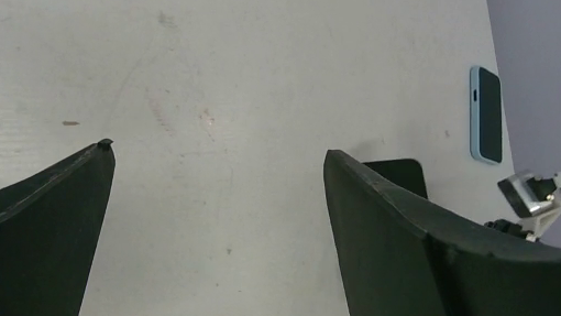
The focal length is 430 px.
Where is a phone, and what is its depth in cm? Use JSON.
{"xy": [486, 90], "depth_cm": 68.3}
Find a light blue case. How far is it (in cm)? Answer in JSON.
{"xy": [476, 154], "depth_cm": 64.8}
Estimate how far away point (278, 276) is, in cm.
42.8
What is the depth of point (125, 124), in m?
0.367
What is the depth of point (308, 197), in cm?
46.4
